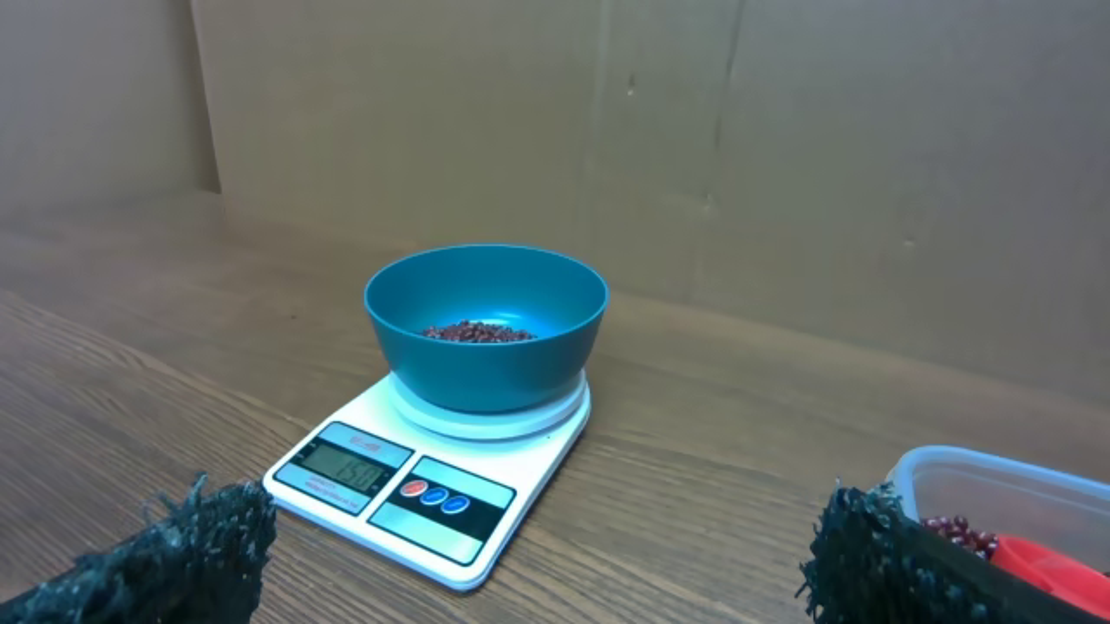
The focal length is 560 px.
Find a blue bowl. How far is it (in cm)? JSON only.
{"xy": [522, 286], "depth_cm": 46.7}
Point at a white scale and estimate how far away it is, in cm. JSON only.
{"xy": [413, 475], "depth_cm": 33.8}
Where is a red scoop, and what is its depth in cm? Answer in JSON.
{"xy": [1050, 571], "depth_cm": 26.1}
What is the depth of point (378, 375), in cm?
47.3
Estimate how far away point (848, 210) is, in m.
0.538
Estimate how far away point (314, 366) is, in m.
0.478
